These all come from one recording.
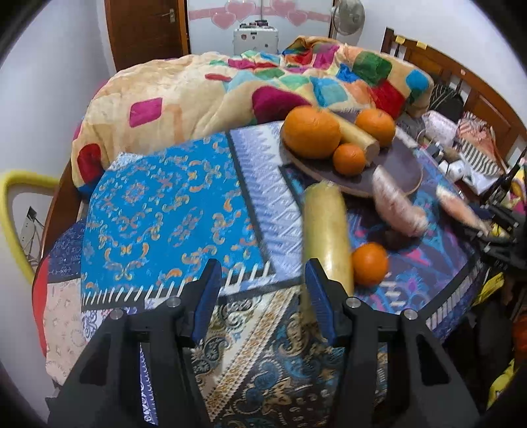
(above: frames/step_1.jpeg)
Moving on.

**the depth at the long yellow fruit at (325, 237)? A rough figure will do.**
It's 14 cm away.

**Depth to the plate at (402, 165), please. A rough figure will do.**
22 cm from the camera.

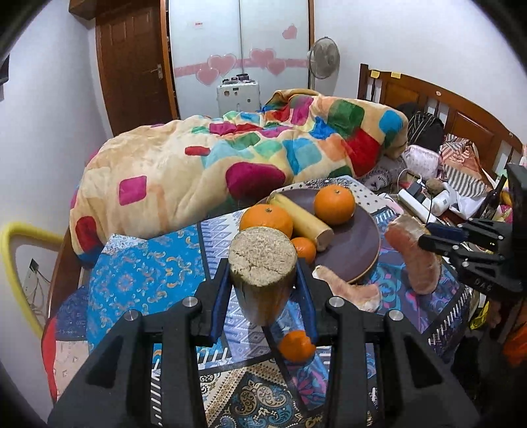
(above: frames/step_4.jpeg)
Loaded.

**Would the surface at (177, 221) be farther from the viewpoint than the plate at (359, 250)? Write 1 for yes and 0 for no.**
1

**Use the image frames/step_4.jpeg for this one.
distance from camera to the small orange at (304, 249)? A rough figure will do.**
Depth: 22 cm.

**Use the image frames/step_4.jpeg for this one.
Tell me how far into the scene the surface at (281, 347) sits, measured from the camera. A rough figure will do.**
15 cm from the camera.

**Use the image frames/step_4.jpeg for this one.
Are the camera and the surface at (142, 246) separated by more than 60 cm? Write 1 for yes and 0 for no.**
0

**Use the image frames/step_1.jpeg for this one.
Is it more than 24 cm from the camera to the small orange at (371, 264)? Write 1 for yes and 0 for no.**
0

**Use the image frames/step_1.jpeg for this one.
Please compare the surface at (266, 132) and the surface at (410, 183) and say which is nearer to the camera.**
It's the surface at (410, 183).

